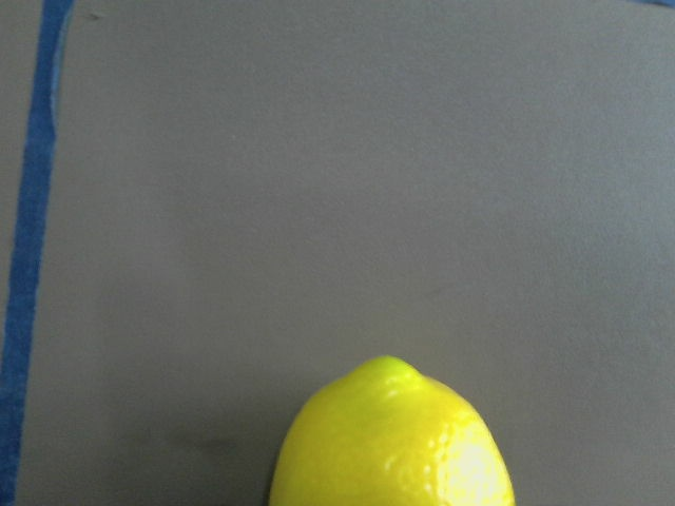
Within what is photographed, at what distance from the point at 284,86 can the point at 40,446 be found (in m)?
0.149

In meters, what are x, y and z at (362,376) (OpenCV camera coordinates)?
(0.006, 0.034, 0.132)

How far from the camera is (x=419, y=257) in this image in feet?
0.547

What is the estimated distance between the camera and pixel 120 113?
160 millimetres

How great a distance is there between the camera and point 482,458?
12.1cm

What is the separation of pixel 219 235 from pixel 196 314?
0.093 feet

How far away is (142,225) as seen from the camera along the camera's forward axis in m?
0.163

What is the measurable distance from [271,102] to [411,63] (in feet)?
0.158

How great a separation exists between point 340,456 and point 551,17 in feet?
0.499

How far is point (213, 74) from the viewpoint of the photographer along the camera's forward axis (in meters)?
0.160

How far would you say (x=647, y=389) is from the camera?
0.565ft

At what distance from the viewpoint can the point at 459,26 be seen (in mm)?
161

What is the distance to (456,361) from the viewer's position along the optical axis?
0.170 meters

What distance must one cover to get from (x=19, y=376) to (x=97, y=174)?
0.244 feet

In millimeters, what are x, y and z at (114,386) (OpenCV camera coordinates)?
(-77, 46, 167)

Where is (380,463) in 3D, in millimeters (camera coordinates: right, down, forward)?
(10, 50, 115)

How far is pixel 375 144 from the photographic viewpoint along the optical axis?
0.536 feet

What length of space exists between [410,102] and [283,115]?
4.3 centimetres
